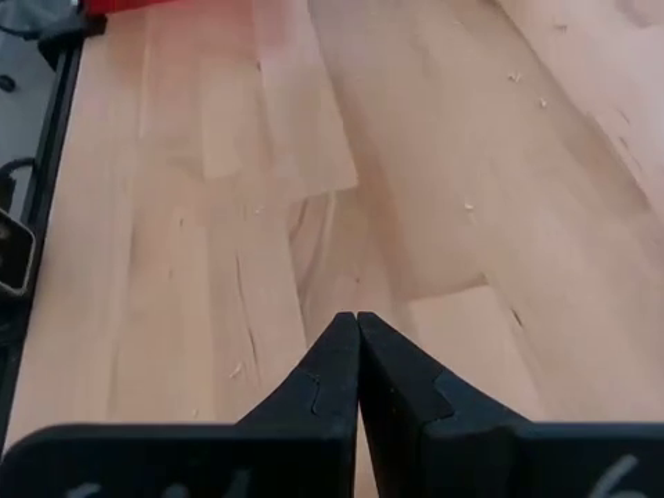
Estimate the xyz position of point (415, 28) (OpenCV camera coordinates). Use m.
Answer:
(0.062, -0.164, 0.337)

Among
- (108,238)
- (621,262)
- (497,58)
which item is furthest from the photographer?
(497,58)

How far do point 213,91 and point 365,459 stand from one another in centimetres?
26.5

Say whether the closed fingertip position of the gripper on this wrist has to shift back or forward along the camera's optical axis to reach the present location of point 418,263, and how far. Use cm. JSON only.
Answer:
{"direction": "forward", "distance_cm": 12.0}

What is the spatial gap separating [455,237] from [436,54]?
154 millimetres

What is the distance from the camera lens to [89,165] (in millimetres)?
299

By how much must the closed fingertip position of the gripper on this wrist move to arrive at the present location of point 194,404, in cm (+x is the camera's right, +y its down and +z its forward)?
(-7.0, 5.2, 9.4)

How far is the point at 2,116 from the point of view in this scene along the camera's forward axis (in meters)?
1.727

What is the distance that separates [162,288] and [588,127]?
0.258 m

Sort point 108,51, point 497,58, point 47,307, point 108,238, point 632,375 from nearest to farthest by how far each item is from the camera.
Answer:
point 632,375
point 47,307
point 108,238
point 497,58
point 108,51

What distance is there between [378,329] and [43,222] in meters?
0.266

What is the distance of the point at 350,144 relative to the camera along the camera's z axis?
280mm

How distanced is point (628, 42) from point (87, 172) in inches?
14.52

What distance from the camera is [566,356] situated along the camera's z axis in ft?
0.644

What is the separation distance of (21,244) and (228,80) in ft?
0.584

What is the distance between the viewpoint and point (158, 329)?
0.226 meters

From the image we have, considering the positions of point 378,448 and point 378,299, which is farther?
point 378,299

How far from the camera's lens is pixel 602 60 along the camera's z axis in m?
0.294

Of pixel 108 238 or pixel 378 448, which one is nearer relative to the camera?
pixel 378 448

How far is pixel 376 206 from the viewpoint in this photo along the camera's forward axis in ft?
0.826

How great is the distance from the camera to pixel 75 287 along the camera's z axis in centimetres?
24.7

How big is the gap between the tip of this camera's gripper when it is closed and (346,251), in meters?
0.131

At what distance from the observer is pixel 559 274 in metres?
0.217

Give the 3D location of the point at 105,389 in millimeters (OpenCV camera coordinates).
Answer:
(-110, 68, 212)

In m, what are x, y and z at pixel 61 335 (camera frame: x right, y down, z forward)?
(-0.143, 0.046, 0.231)

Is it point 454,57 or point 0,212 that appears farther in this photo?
point 454,57

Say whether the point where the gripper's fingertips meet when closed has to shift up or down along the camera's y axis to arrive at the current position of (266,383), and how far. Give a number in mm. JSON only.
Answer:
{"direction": "down", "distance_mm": 42}
